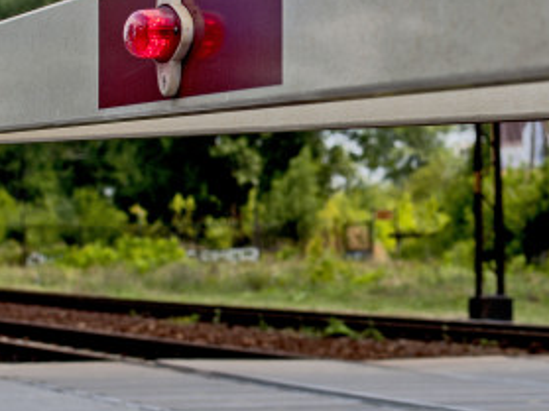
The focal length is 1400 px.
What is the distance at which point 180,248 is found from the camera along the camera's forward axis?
129ft

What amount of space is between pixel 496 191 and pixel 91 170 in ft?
131

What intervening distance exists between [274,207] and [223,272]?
40.5 feet

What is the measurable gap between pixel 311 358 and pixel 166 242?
2678 centimetres

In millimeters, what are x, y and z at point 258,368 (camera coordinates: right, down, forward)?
(-134, 1432, 12430)

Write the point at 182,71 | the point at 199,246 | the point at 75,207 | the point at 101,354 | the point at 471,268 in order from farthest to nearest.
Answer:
the point at 75,207 > the point at 199,246 > the point at 471,268 > the point at 101,354 > the point at 182,71

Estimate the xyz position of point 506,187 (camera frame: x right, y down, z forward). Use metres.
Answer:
(5.75, -0.43, 34.49)

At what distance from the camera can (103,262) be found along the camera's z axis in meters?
39.8

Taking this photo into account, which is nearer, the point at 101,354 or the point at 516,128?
the point at 101,354

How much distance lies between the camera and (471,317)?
19047 millimetres

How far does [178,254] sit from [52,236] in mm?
11490

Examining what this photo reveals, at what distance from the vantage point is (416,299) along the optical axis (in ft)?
80.1

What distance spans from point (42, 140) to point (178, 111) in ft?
5.28

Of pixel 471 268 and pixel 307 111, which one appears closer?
pixel 307 111

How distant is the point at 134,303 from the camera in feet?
75.1

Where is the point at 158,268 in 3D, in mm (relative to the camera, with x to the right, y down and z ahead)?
(-2881, 1564, 35413)

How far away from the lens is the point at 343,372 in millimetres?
12252

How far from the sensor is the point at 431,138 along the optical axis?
168 ft

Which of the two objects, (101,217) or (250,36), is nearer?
(250,36)

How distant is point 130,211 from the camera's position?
48870 millimetres

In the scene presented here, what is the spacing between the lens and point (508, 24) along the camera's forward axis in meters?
1.86

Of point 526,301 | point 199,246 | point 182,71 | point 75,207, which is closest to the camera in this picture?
point 182,71

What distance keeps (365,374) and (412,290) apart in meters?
14.7
